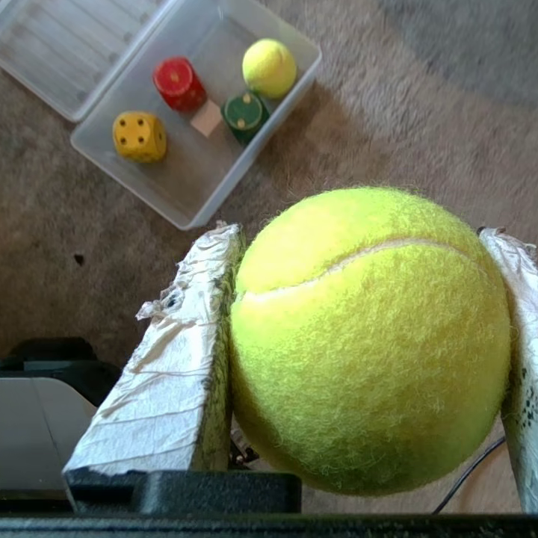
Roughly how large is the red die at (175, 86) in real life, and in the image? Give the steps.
Physical size ≈ 5.0 cm
Edge pixels: (161, 95), (196, 75)
Size in pixels = sqrt((196 - 161)^2 + (95 - 75)^2) = 40 px
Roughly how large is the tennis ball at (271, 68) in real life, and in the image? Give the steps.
Physical size ≈ 6.9 cm
Edge pixels: (244, 55), (295, 81)
Size in pixels = sqrt((295 - 244)^2 + (81 - 55)^2) = 57 px
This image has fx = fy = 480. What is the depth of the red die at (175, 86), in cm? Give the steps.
Depth = focal length * physical size / size in pixels = 480 * 5.0 / 40 = 60.0 cm
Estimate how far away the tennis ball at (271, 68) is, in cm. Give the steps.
Depth = focal length * physical size / size in pixels = 480 * 6.9 / 57 = 58.1 cm
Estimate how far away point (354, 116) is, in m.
0.634
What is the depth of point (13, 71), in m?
0.644
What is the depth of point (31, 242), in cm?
64.5
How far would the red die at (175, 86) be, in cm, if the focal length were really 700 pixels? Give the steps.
Depth = focal length * physical size / size in pixels = 700 * 5.0 / 40 = 87.5 cm
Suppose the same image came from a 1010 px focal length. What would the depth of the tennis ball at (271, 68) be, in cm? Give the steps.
Depth = focal length * physical size / size in pixels = 1010 * 6.9 / 57 = 122.3 cm
